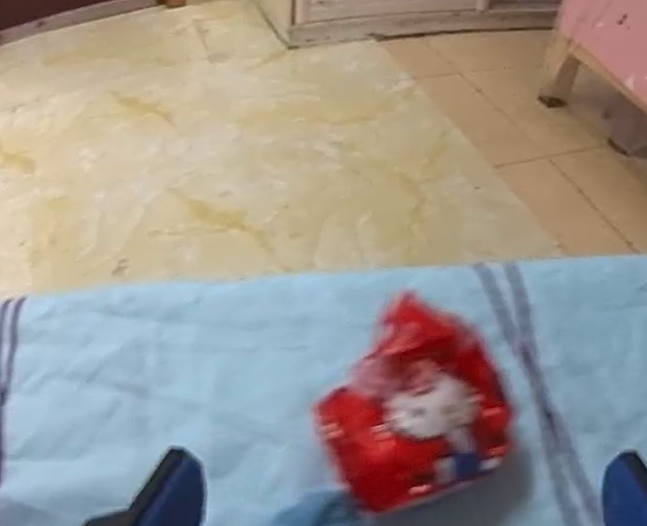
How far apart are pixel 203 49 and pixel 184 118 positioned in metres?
0.45

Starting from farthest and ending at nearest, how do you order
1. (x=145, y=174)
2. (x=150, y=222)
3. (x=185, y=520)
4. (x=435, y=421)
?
(x=145, y=174), (x=150, y=222), (x=435, y=421), (x=185, y=520)

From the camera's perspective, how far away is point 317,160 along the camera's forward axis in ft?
5.12

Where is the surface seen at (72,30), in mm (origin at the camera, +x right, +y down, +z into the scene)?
(-1045, -952, 2178)

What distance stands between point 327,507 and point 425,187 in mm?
1398

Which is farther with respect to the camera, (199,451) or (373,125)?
(373,125)

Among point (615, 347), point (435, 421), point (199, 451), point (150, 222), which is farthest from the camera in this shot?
point (150, 222)

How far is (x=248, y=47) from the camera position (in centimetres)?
202.0

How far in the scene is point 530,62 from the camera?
6.683ft

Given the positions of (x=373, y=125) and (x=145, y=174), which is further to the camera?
(x=373, y=125)

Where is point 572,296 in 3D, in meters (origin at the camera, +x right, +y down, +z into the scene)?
(0.106, 0.013, 0.241)

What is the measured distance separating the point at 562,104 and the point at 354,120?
716 millimetres

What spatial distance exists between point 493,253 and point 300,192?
0.49 metres

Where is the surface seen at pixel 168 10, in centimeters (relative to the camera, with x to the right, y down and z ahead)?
(-65.8, -104.1, 227.1)

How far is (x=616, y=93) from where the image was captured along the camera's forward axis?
176.7 cm

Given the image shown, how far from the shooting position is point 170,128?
166.7 cm

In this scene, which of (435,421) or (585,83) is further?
(585,83)

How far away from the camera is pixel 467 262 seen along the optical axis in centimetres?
132.1

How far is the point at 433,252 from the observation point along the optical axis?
4.399 feet

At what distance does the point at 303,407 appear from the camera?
20.2 cm

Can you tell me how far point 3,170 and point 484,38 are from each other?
174.5 cm

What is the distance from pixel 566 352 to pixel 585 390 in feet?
0.06

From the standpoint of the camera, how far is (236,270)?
1.29 meters
